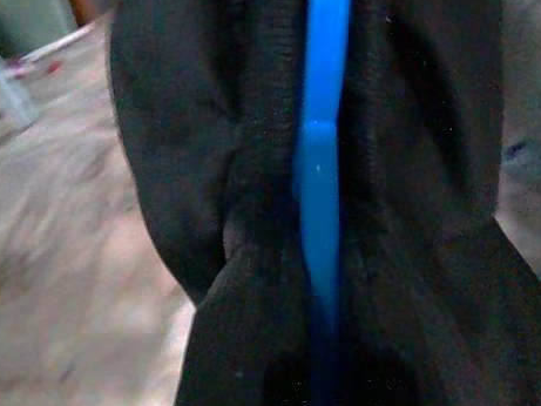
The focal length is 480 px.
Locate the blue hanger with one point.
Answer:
(323, 155)

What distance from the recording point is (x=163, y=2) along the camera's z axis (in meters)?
0.11

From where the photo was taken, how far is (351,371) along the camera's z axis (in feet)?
0.22

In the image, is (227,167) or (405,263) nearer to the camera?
(405,263)

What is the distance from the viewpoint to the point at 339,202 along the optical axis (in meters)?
0.08

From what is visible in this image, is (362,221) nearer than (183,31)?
Yes

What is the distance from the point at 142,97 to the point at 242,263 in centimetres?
7.0

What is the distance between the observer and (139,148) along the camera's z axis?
0.419ft

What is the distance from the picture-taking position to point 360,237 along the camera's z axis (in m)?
0.07

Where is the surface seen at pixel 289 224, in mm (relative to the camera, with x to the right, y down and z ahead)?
(3, 4, 78)

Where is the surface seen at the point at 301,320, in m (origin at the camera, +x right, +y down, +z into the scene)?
(0.004, 0.015, 0.062)

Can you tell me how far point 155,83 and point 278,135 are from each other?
47 millimetres

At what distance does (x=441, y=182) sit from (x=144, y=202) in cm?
7.8

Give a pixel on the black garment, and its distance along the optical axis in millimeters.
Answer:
[193, 155], 116 millimeters

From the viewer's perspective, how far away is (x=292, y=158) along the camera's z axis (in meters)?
0.09

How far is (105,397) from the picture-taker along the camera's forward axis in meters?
0.89

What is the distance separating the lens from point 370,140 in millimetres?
85

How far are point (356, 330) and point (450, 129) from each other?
0.07 meters

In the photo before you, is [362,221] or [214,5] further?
[214,5]
